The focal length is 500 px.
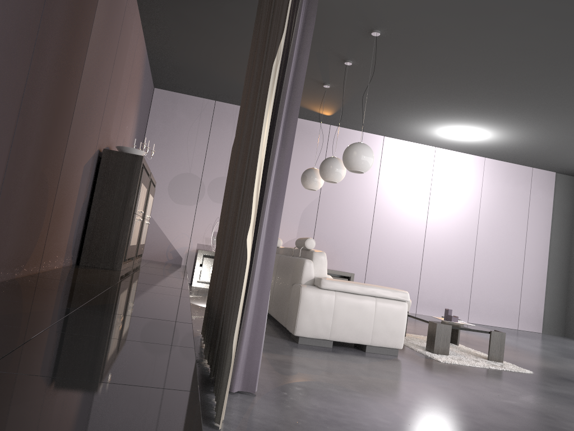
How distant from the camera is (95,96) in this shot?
4026 mm

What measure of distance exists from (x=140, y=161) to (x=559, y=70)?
14.3 ft

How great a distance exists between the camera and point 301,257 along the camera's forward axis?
4617mm

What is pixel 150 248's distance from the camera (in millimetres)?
7793

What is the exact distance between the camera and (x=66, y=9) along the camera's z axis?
2.90 metres

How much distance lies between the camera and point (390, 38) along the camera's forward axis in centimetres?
506

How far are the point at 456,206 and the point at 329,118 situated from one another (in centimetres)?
286

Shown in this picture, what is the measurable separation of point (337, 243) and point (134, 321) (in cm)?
651

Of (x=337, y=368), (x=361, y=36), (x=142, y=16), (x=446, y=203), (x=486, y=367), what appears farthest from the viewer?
(x=446, y=203)

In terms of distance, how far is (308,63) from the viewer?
6.04 metres

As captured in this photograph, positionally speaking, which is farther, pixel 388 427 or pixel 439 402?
pixel 439 402

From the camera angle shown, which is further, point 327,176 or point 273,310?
point 327,176

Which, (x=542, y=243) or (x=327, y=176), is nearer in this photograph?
(x=327, y=176)

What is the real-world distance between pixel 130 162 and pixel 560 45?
4172 millimetres

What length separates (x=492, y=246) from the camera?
29.5 feet

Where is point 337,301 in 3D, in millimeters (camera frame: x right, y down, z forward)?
(407, 886, 3980)

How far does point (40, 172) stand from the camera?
9.76ft

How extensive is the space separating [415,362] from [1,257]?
3012 millimetres

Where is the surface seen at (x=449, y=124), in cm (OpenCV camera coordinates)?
(247, -100, 756)

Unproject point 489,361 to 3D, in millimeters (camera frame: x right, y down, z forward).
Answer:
(1845, 1547, 4520)

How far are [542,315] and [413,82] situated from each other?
18.4ft

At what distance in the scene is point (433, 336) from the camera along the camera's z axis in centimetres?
447

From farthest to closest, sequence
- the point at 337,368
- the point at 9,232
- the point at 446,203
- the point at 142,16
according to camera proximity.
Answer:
the point at 446,203 → the point at 142,16 → the point at 337,368 → the point at 9,232
